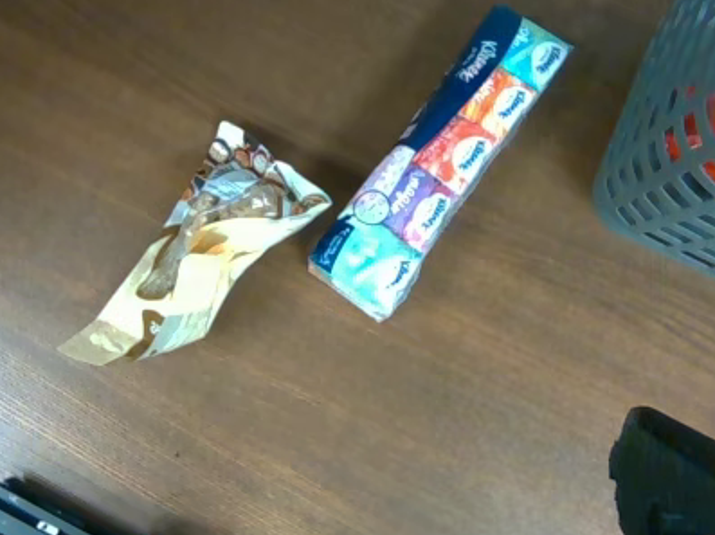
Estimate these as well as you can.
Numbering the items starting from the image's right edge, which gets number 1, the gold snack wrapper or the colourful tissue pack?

the colourful tissue pack

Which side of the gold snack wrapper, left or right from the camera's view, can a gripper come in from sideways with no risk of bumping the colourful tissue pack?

left

